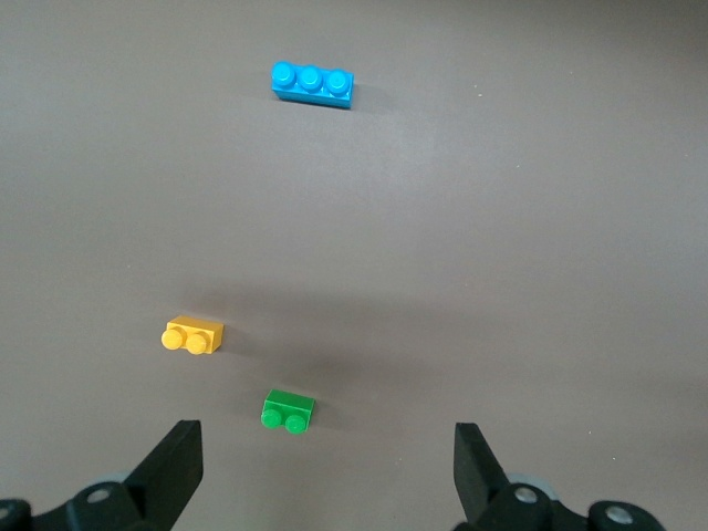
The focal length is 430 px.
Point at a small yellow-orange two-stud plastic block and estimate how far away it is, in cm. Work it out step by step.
Position in the image: (193, 334)
Edge pixels: (166, 330), (220, 341)
Size in the image = sqrt((220 - 166)^2 + (341 - 330)^2) = 55 px
True size ≈ 6.9 cm
Distance = focal length * true size / size in the image = 430 * 6.9 / 55 = 53.9 cm
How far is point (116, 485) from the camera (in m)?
0.11
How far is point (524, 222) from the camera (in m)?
0.56
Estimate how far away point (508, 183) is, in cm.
55.5
